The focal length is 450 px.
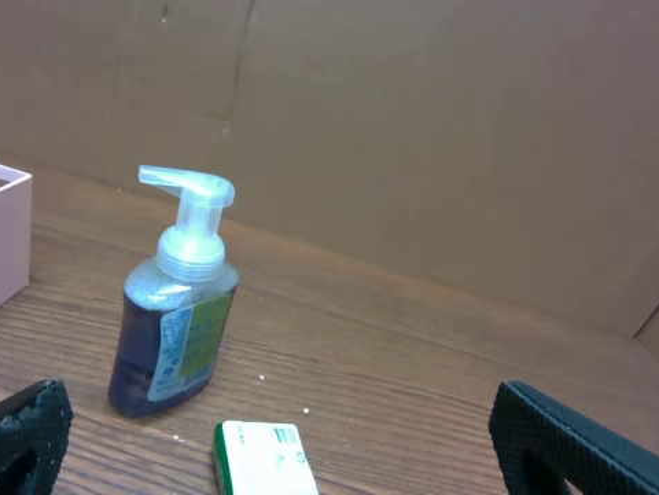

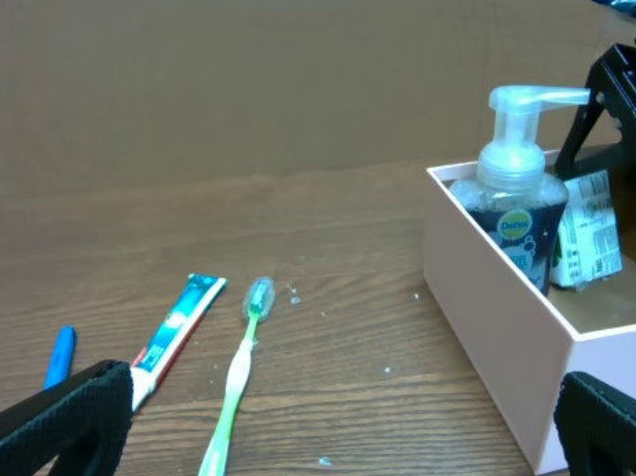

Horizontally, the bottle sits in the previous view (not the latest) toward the left.
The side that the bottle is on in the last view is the right.
